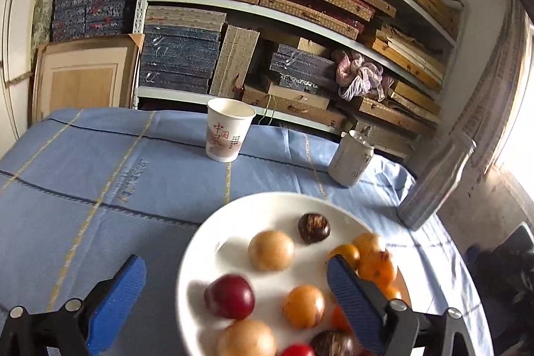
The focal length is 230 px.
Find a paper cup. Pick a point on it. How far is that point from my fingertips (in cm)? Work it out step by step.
Where the fingertips would meet: at (235, 254), depth: about 13.1 cm
Paper cup: at (229, 117), depth: about 29.9 cm
Forward = object depth - fingertip depth = 29.9 - 13.1 = 16.8 cm
Right of the fingertips: about -0.8 cm
Down from the fingertips: about -13.9 cm
Distance = sqrt(forward^2 + right^2 + down^2) = sqrt(16.8^2 + (-0.8)^2 + (-13.9)^2) = 21.8 cm
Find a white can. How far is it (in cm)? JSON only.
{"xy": [352, 157], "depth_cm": 35.1}
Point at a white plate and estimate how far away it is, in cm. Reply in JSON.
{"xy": [219, 257], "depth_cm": 21.0}
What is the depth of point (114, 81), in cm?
89.7
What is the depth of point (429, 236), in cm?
34.0
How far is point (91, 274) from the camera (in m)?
0.18
